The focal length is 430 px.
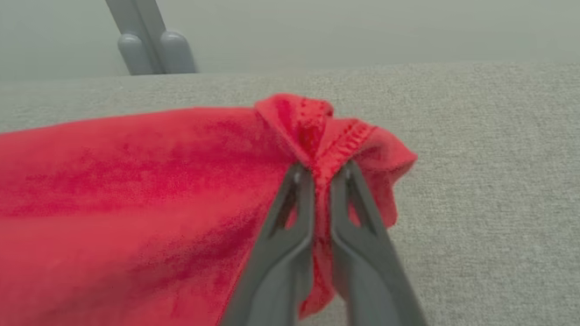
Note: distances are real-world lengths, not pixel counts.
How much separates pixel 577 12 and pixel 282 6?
386 mm

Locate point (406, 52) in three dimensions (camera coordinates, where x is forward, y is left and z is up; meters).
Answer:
(0.603, -0.167, 0.158)

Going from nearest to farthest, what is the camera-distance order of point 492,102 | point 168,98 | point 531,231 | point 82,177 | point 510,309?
1. point 82,177
2. point 510,309
3. point 531,231
4. point 492,102
5. point 168,98

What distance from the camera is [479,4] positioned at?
0.540 meters

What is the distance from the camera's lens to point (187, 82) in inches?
13.39

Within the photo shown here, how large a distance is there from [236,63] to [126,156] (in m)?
0.539

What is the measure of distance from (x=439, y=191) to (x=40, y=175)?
0.607ft

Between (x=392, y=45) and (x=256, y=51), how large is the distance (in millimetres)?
198

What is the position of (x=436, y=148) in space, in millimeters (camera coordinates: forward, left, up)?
(255, -88, 9)

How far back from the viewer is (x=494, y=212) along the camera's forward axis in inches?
8.66

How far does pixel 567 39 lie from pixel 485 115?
404 millimetres

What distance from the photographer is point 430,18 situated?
0.563 meters

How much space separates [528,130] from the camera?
26.0 centimetres

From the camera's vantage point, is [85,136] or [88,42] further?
[88,42]

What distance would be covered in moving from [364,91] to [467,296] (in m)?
0.163

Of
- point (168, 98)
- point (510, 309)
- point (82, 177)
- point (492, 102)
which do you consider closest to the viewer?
point (82, 177)

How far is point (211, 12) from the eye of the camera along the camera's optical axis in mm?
594

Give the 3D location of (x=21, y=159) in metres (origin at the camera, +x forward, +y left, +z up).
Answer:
(0.138, 0.084, 0.001)

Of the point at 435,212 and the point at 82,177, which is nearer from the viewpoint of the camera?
the point at 82,177

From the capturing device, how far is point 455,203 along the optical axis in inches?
8.90

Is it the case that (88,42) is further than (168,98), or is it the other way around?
(88,42)

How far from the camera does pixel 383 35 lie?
1.933 feet

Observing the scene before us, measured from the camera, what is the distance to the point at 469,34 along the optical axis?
57.2 centimetres
